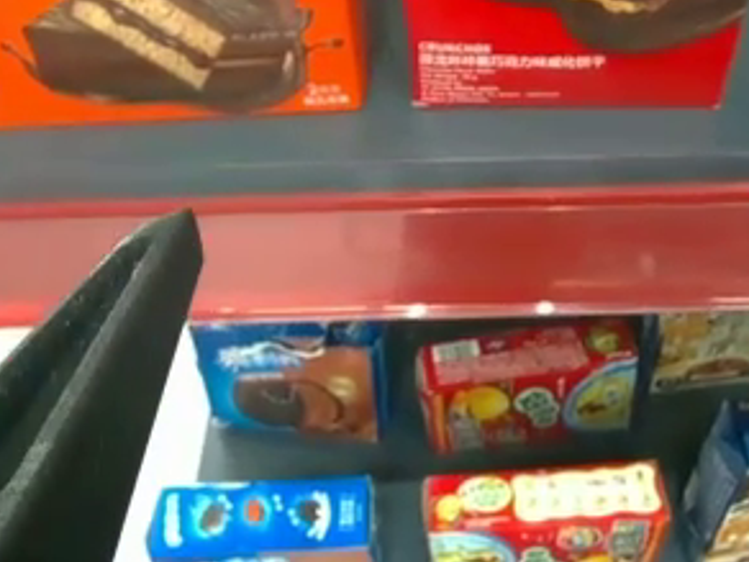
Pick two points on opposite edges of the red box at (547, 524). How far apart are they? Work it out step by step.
Physical size ≈ 14.3 cm
Endpoints: (428, 533), (671, 516)
Size in pixels = √((671 - 428)² + (533 - 516)²) = 244 px
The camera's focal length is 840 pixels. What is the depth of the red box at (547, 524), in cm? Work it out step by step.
Distance from the camera = focal length × physical size / size in pixels = 840 × 14.3 / 244 = 49.2 cm
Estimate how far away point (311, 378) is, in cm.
57.3
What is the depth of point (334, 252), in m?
0.247
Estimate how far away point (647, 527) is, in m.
0.500
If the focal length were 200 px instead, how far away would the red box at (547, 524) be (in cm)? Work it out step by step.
Distance from the camera = focal length × physical size / size in pixels = 200 × 14.3 / 244 = 11.7 cm
